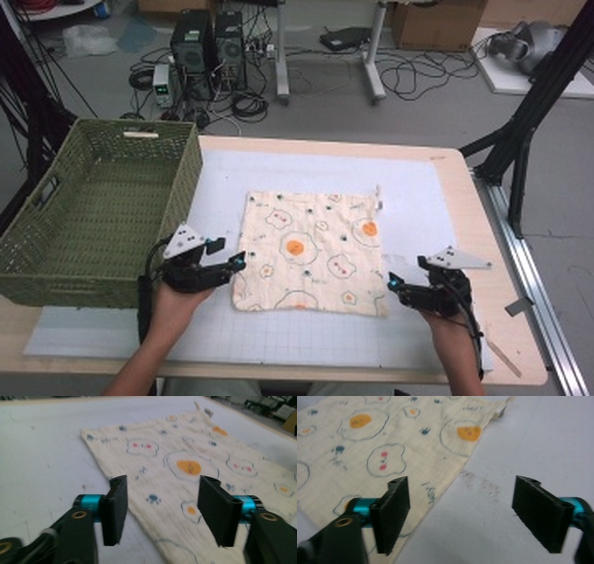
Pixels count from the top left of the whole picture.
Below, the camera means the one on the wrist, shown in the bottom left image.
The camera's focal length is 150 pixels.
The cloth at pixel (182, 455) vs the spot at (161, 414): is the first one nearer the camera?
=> yes
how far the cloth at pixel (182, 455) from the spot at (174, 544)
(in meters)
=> Close to 0.153 meters.
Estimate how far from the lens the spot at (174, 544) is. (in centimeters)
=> It's about 14.7 centimeters away.
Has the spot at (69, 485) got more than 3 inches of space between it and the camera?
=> yes
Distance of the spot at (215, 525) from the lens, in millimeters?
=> About 83 millimeters from the camera.
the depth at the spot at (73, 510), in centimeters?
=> Depth: 6.9 centimeters.
